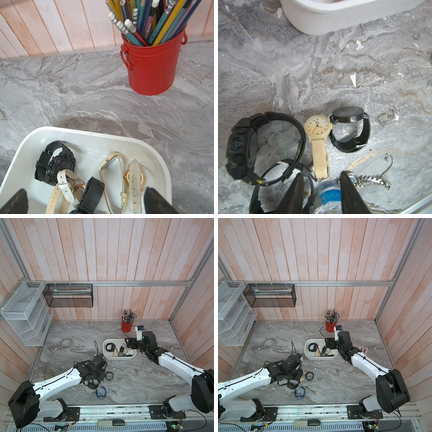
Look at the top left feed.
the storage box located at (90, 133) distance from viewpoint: 242 mm.
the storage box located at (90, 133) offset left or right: Right 3 mm.
